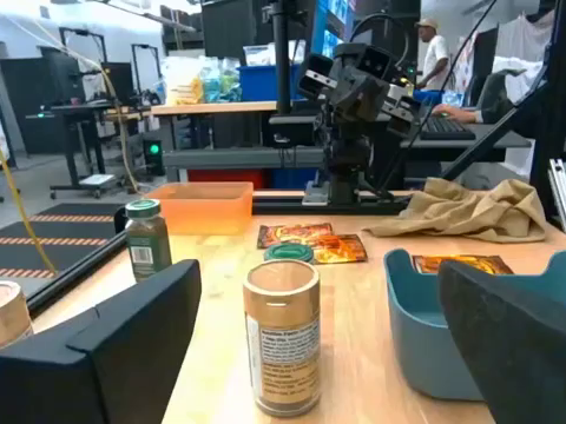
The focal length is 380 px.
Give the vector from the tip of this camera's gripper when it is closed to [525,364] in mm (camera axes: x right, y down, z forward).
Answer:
(37, 10, -36)

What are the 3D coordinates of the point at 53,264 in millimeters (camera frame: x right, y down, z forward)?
(-1577, 362, 2609)

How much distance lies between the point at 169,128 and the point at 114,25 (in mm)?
3814

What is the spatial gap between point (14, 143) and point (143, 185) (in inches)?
98.85

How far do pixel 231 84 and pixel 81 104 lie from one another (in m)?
2.565

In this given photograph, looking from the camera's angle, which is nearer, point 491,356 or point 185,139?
point 491,356

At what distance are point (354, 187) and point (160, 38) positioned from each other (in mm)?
5840

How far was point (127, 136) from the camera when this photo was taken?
16.423 ft

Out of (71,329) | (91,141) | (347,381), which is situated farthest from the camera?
(91,141)

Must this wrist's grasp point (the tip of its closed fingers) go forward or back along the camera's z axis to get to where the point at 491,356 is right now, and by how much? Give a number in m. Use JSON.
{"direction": "back", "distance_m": 0.026}

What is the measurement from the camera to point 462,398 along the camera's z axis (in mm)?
293

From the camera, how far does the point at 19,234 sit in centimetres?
315.9

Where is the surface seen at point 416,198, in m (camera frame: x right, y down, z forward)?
(0.250, -0.025, 0.712)

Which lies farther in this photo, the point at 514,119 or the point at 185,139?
the point at 185,139

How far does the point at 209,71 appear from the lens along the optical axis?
2411 millimetres

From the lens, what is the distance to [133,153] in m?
4.978

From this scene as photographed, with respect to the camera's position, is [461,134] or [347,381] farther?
[461,134]

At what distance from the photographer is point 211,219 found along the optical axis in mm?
672

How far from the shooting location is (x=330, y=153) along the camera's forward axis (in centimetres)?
71.5

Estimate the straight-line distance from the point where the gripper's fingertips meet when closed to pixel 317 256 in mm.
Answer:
465

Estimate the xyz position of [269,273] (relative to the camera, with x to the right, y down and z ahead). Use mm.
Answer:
(-10, 48, 293)

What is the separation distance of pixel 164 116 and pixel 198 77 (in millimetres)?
325

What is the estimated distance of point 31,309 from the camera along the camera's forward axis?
1.462 feet

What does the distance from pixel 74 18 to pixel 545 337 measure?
20.627 feet

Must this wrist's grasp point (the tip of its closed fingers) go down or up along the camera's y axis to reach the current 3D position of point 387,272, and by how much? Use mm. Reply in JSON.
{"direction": "down", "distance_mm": 35}

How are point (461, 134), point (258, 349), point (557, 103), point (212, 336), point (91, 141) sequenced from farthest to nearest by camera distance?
1. point (91, 141)
2. point (461, 134)
3. point (557, 103)
4. point (212, 336)
5. point (258, 349)

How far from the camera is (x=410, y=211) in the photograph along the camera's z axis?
2.314 ft
